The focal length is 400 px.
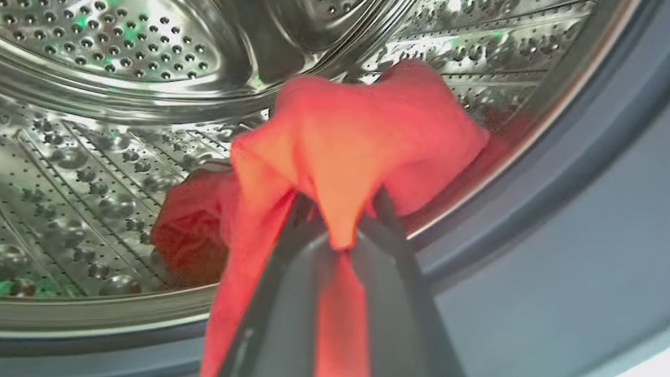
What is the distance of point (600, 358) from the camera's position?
14.8cm

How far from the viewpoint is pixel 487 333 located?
176 mm

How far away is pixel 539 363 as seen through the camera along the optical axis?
0.161 metres

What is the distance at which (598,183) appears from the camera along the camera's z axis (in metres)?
0.148

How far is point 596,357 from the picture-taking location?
149mm

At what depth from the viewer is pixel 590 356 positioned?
150 mm
